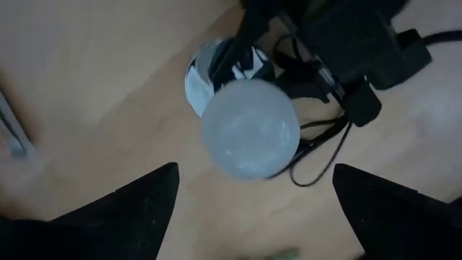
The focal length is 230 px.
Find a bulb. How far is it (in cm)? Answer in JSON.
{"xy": [249, 122], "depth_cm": 13.0}
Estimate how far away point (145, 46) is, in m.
0.240
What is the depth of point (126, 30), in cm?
23.1
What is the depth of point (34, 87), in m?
0.239
